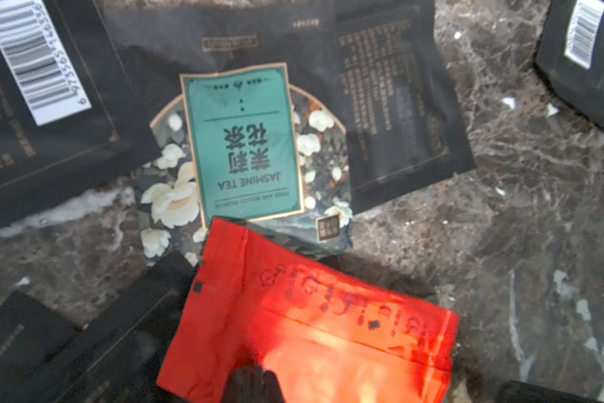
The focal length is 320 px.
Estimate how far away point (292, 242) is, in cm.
11.6
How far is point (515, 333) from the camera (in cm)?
15.4
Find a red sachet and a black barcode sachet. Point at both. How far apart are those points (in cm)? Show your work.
Red sachet: at (353, 344), depth ≈ 10.6 cm
Black barcode sachet: at (17, 15), depth ≈ 9.4 cm
Offset in the image plane ≈ 14.1 cm
Depth offset = 10.6 − 9.4 = 1.2 cm
Straight-line distance = √(offset in the image plane² + depth offset²) = √(14.1² + 1.2²) = 14.2 cm
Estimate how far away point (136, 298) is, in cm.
10.5
